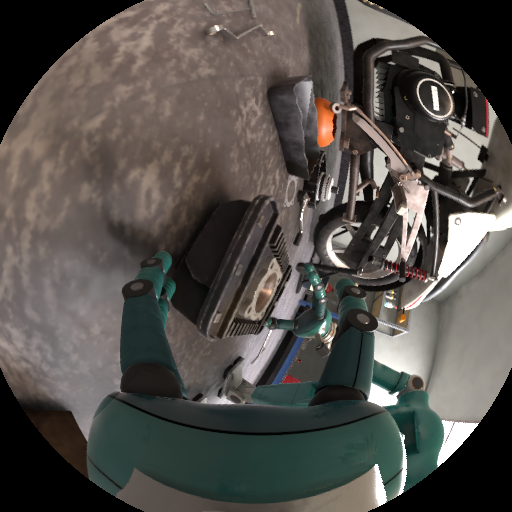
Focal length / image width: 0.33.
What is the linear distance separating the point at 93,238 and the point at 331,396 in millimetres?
161

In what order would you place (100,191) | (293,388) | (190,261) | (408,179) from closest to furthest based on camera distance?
1. (100,191)
2. (190,261)
3. (408,179)
4. (293,388)

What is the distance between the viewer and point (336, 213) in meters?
0.636

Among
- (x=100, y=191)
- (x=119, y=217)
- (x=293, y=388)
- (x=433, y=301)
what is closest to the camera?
(x=100, y=191)

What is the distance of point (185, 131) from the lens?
115 millimetres

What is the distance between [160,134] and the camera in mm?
97

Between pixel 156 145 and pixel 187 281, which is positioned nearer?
pixel 156 145

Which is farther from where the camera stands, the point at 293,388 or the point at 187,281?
the point at 293,388

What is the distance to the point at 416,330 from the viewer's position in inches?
63.40

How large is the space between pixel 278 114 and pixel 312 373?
2.416 meters

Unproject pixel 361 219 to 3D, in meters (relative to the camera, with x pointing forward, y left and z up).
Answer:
(0.567, -0.419, 0.145)

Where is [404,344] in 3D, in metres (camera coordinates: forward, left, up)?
(1.570, -2.232, -1.330)

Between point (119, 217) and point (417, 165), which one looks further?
point (417, 165)

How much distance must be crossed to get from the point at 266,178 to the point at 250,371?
1.034 m

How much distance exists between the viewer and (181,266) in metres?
0.159

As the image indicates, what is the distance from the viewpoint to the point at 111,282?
0.342 feet

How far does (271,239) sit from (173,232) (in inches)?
4.09

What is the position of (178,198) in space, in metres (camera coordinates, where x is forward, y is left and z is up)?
(0.143, 0.074, 0.055)

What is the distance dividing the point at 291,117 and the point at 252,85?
8.0cm

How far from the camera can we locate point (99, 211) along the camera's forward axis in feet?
0.264

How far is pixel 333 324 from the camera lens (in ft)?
1.111

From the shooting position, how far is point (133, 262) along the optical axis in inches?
4.77

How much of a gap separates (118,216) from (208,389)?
512mm
